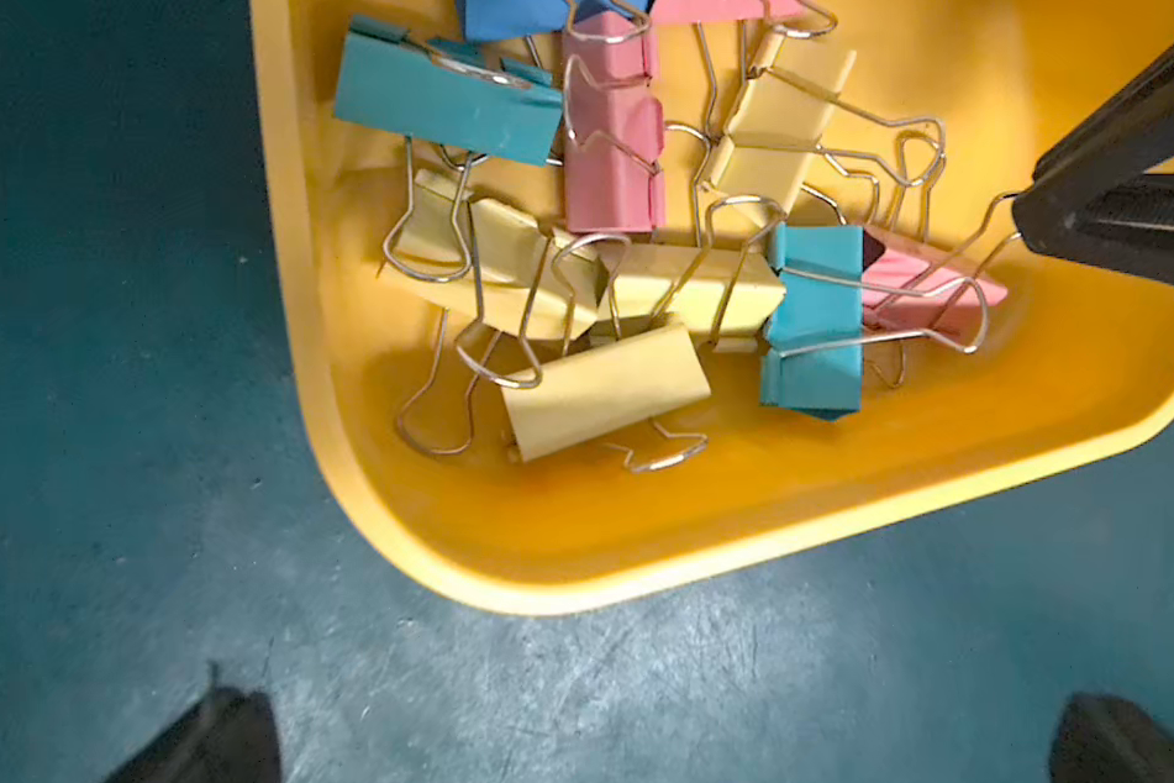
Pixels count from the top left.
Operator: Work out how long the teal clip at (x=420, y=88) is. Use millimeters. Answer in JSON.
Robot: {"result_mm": 49}
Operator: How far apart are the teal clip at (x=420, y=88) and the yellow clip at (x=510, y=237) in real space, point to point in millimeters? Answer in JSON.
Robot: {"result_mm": 38}
